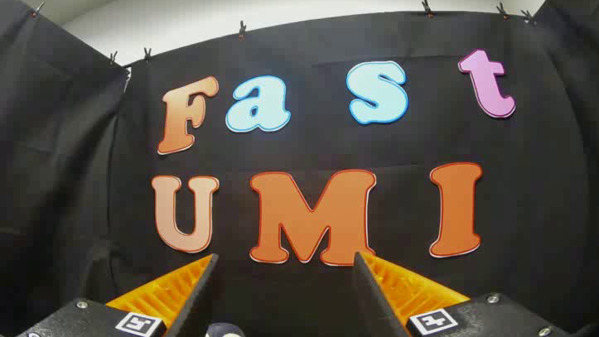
[INFO] measured depth of the spot at (222,8) (inches): 50.3
[INFO] the spot at (144,89) to the spot at (152,57) dist (inches): 9.7
[INFO] depth reading for the spot at (265,170) (inches): 32.8
[INFO] farthest of the spot at (152,57) and the spot at (113,27): spot at (113,27)
[INFO] depth to the spot at (144,89) (inches): 43.8
[INFO] camera-to-spot at (297,69) distance (inches): 35.4
